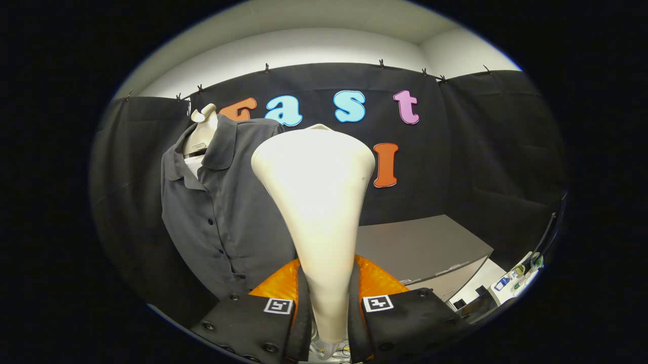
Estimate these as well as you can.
i need the depth for the pale mannequin form at (201, 132)
(A) 1.15 m
(B) 2.23 m
(C) 0.59 m
(D) 0.30 m
-> (D) 0.30 m
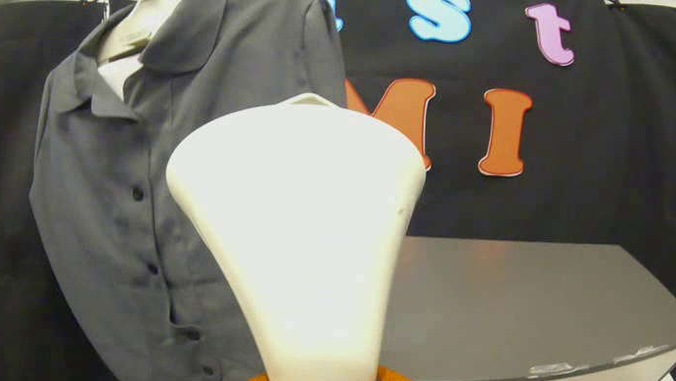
i need the depth for the grey bench at (522, 306)
(A) 0.35 m
(B) 0.19 m
(C) 0.66 m
-> (A) 0.35 m
